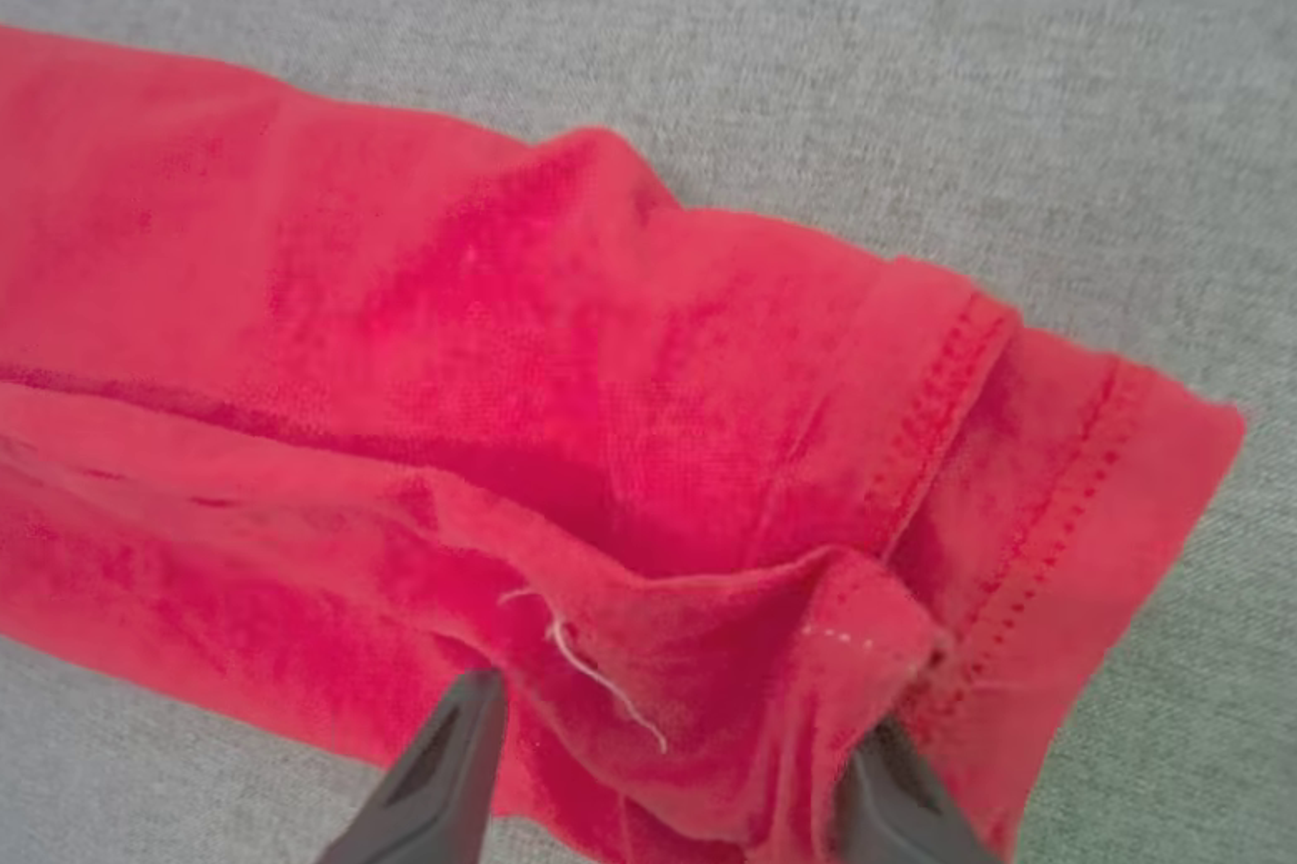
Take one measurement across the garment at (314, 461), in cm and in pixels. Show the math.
Actual size: about 12.1 cm
Edge pixels: (216, 709), (450, 119)
Size in pixels = sqrt((450 - 216)^2 + (709 - 119)^2) = 635 px
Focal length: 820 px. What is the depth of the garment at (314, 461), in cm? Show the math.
Distance = focal length * actual size / size in pixels = 820 * 12.1 / 635 = 15.6 cm
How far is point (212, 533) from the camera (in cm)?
15.8
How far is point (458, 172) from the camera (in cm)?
14.1
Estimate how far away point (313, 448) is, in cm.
14.5
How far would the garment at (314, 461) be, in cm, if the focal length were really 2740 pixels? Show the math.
Distance = focal length * actual size / size in pixels = 2740 * 12.1 / 635 = 52.2 cm
